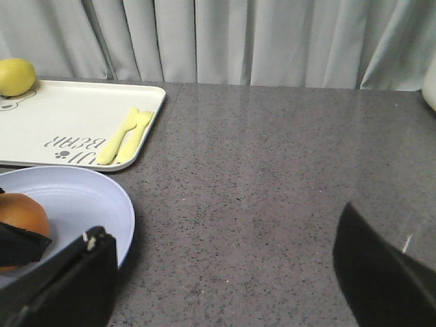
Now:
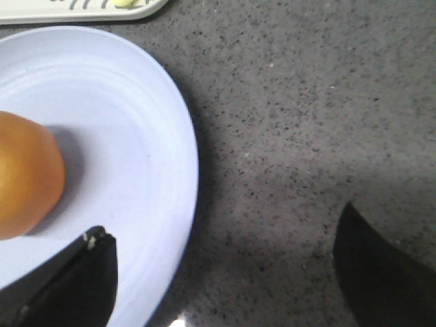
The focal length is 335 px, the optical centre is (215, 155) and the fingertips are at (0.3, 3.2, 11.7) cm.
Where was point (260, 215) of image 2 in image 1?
[164, 271]
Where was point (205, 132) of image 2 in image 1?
[139, 229]
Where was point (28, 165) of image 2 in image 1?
[34, 221]
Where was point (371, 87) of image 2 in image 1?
[234, 213]
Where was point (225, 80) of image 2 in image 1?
[156, 204]
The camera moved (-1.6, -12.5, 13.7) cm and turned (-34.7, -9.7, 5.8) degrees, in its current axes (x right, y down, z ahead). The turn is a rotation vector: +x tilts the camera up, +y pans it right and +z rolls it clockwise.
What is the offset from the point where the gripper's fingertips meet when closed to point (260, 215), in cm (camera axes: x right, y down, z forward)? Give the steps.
Same point in image 1: (164, 271)
Lens distortion: small
With the camera's turn undone = (164, 271) rotated by (34.7, 9.7, -5.8) degrees = (224, 63)
Shift in y = 63 − 215 = -152 px
Pixels from centre = 63 − 155 = -92 px
Depth = (focal length × move down − pixels from centre × move ahead) / shift = (335 × (-12.5) − (-92) × 13.7) / (-152) = (-4187.5 − (-1260.4)) / (-152) = -2927.1 / (-152) = 19.3 cm
Right of the camera = (x − centre x) × depth / focal length = (260 − 215) × 19.3 / 335 = 2.6 cm
Down from the camera = (y − centre y) × depth / focal length = (215 − 155) × 19.3 / 335 = 3.5 cm
Offset = (right, down, depth) − fingertips = (2.6, 3.5, 19.3) − (0.3, 3.2, 11.7) = (2.3, 0.3, 7.6) cm
Between the fingers? no
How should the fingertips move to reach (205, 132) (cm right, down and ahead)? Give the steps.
Same point in image 1: (139, 229)
Lens distortion: small
With the camera's turn undone = (139, 229) rotated by (34.7, 9.7, -5.8) degrees = (194, 23)
Shift in y = 23 − 132 = -109 px
Pixels from centre = 23 − 155 = -132 px
Depth = (focal length × move down − pixels from centre × move ahead) / shift = (335 × (-12.5) − (-132) × 13.7) / (-109) = (-4187.5 − (-1808.4)) / (-109) = -2379.1 / (-109) = 21.8 cm
Right of the camera = (x − centre x) × depth / focal length = (205 − 215) × 21.8 / 335 = -0.7 cm
Down from the camera = (y − centre y) × depth / focal length = (132 − 155) × 21.8 / 335 = -1.5 cm
Offset = (right, down, depth) − fingertips = (-0.7, -1.5, 21.8) − (0.3, 3.2, 11.7) = (-1.0, -4.7, 10.1) cm
Between the fingers? no
